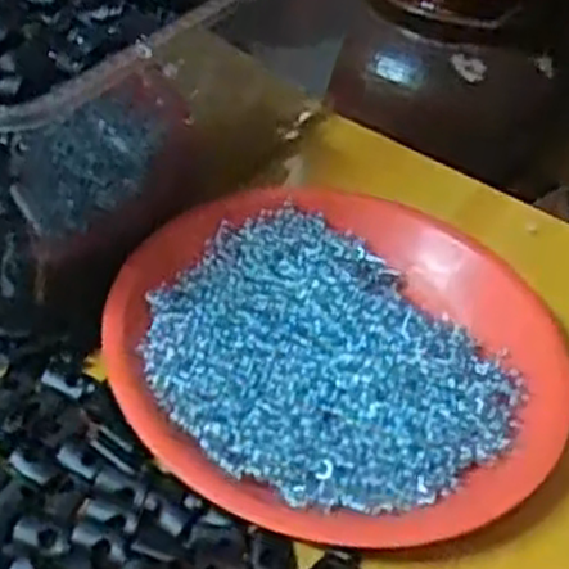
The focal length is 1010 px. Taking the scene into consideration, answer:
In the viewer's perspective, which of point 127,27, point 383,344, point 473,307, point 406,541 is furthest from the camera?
point 127,27

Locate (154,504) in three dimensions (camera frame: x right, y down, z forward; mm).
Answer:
(-48, 81, 385)

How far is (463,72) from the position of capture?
1.067 meters

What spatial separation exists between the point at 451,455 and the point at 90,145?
0.638 feet

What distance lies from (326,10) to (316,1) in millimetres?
17

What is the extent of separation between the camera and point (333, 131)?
588 millimetres

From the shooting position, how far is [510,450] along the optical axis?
0.409m

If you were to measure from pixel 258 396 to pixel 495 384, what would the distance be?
102mm

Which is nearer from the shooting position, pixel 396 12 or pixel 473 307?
pixel 473 307

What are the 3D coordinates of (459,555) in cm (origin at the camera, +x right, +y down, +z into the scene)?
(6.5, 10.0, 38.8)

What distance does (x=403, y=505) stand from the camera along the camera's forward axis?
389 mm

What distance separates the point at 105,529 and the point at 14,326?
0.332 ft

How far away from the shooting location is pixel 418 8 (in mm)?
1071

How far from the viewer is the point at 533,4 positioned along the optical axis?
1063 millimetres

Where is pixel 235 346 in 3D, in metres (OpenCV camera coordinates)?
(-0.020, 0.025, 0.421)

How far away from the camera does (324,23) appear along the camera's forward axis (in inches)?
42.58

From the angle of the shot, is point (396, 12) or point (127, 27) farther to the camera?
point (396, 12)

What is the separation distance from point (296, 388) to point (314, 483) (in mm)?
40

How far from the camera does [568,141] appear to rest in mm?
1273

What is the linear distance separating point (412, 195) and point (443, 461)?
0.222 m

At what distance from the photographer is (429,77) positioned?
106.6 centimetres

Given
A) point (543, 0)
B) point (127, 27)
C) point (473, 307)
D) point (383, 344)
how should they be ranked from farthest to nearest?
point (543, 0)
point (127, 27)
point (473, 307)
point (383, 344)

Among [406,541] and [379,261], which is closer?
[406,541]
